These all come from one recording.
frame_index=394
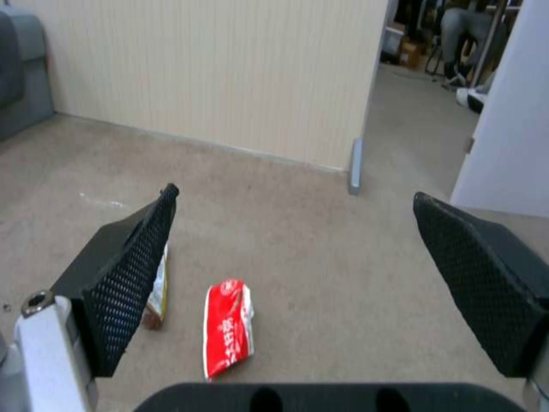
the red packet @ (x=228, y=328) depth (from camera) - 50 centimeters
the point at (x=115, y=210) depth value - 77 centimeters
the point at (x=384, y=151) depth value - 136 centimeters
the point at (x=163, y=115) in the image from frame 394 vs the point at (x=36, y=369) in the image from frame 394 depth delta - 106 centimeters
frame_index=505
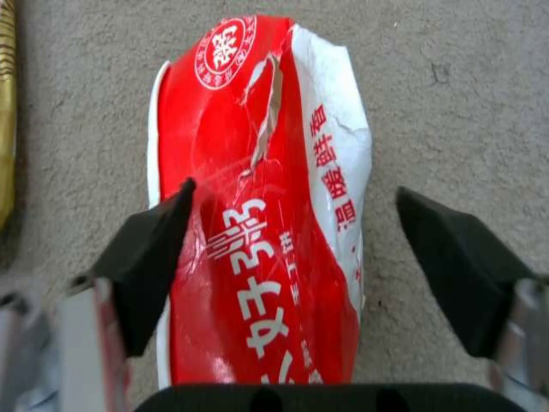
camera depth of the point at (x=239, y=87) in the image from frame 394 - 105 centimeters
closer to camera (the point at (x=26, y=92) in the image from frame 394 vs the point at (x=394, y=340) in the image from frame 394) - The point at (x=394, y=340) in the image from frame 394
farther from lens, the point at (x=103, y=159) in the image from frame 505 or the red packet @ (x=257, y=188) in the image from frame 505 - The point at (x=103, y=159) in the image from frame 505
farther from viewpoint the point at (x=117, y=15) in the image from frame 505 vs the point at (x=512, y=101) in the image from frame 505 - The point at (x=117, y=15) in the image from frame 505
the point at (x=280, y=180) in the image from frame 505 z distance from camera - 11 centimeters
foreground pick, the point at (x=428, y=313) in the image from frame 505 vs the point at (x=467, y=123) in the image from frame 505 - The point at (x=428, y=313) in the image from frame 505
